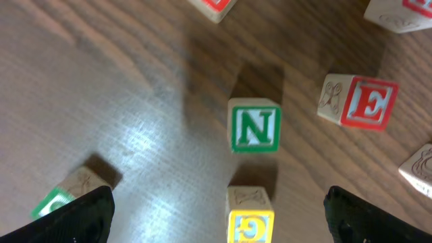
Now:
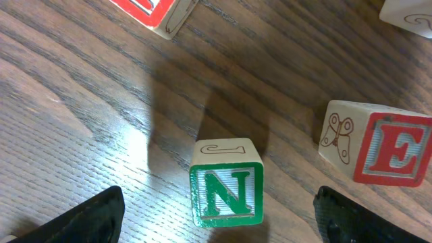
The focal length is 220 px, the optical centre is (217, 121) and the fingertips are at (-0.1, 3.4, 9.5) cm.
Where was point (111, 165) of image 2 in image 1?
[164, 115]
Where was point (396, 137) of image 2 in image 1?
[369, 94]
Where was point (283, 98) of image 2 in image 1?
[293, 71]
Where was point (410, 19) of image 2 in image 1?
[383, 18]
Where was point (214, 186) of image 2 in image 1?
[247, 122]
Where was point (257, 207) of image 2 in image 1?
[274, 139]
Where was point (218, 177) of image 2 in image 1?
[250, 115]
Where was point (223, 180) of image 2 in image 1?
[254, 117]
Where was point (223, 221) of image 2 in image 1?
[250, 149]
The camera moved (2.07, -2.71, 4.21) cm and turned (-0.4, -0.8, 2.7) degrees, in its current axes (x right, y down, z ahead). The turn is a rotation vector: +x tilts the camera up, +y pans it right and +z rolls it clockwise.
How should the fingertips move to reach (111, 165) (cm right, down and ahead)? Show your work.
Match in image 1: (164, 115)
Lens distortion: small
With the camera's turn undone = (164, 115) rotated by (0.4, 0.8, -2.7) degrees = (167, 116)
Disparity in x = 167 − 111 = 56 px
Pixels from centre = 167 − 217 = -50 px
Depth = (focal length × move right − pixels from centre × move ahead) ÷ disparity = (220 × 2.07 − (-50) × 4.21) ÷ 56 = (455.4 − (-210.5)) ÷ 56 = 665.9 ÷ 56 = 11.9 cm
Right of the camera = (x − centre x) × depth ÷ focal length = (111 − 217) × 11.9 ÷ 220 = -5.7 cm
Down from the camera = (y − centre y) × depth ÷ focal length = (165 − 121) × 11.9 ÷ 220 = 2.4 cm
Offset = (right, down, depth) − fingertips = (-5.7, 2.4, 11.9) − (-0.1, 3.4, 9.5) = (-5.6, -1.0, 2.4) cm
If I closed now, would that point be between the fingertips? no
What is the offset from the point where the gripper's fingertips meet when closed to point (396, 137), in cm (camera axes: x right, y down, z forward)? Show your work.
Match in image 1: (369, 94)
Lens distortion: small
With the camera's turn undone = (369, 94) rotated by (0.4, 0.8, -2.7) degrees = (372, 85)
Disparity in y = 85 − 137 = -52 px
Pixels from centre = 85 − 121 = -36 px
Depth = (focal length × move down − pixels from centre × move ahead) ÷ disparity = (220 × (-2.71) − (-36) × 4.21) ÷ (-52) = (-596.2 − (-151.56)) ÷ (-52) = -444.64 ÷ (-52) = 8.6 cm
Right of the camera = (x − centre x) × depth ÷ focal length = (396 − 217) × 8.6 ÷ 220 = 7.0 cm
Down from the camera = (y − centre y) × depth ÷ focal length = (137 − 121) × 8.6 ÷ 220 = 0.6 cm
Offset = (right, down, depth) − fingertips = (7.0, 0.6, 8.6) − (-0.1, 3.4, 9.5) = (7.1, -2.8, -0.9) cm
If I closed now, would that point be between the fingertips? no
